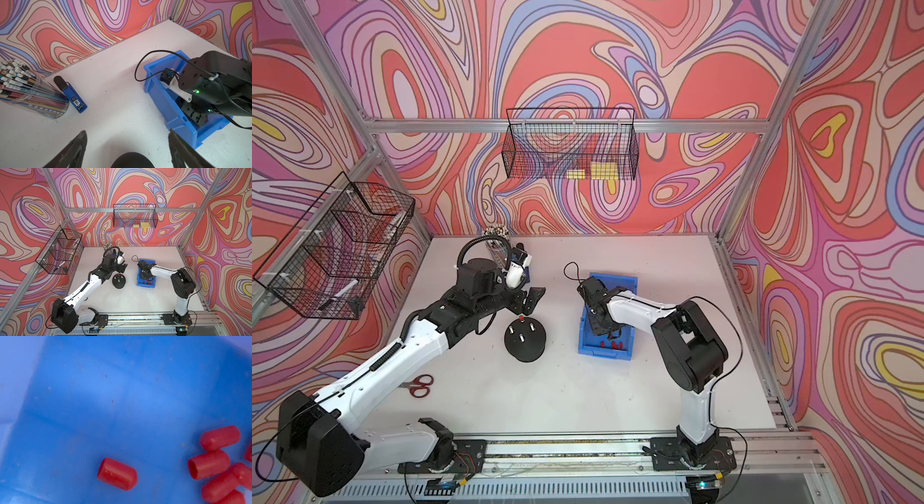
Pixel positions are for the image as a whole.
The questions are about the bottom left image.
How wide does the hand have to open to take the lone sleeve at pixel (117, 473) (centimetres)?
1.1 centimetres
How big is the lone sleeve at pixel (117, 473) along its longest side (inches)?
0.8 inches
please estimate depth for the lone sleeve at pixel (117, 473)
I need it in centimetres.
9.5 centimetres
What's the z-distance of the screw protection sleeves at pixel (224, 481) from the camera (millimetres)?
103 millimetres
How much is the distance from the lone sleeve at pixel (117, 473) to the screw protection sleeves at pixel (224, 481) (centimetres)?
5.7 centimetres
